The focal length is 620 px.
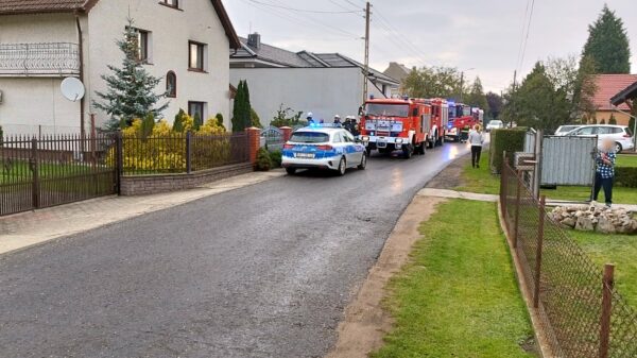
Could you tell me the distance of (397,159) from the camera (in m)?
27.0

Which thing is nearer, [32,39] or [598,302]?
[598,302]

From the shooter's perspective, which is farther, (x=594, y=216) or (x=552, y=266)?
(x=594, y=216)

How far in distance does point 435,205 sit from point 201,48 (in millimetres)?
18544

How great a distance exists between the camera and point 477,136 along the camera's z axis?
22688mm

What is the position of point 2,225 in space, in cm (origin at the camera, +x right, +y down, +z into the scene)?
(-563, 83, 1097)

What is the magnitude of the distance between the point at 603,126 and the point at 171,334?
32.7m

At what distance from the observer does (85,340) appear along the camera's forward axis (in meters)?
5.49

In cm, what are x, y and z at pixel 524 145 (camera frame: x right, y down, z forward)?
(605, -100, 1803)

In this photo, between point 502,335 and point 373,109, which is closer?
point 502,335

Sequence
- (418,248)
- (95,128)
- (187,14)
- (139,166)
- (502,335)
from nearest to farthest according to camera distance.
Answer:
(502,335) < (418,248) < (139,166) < (95,128) < (187,14)

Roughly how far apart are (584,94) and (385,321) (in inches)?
1257

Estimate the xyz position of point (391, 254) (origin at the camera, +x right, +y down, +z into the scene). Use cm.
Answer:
(106, 110, 900)

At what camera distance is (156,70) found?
25.3 m

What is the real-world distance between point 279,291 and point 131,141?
31.2 ft

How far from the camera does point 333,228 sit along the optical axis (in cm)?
1100

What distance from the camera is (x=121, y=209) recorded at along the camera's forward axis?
1284cm

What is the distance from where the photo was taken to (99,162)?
47.3ft

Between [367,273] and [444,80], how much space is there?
64.4 m

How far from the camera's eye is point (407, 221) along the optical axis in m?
11.8

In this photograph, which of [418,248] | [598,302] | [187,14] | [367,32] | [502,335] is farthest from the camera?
[367,32]

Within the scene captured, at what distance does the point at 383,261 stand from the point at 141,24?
19.0 meters

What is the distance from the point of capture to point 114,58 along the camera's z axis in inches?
893
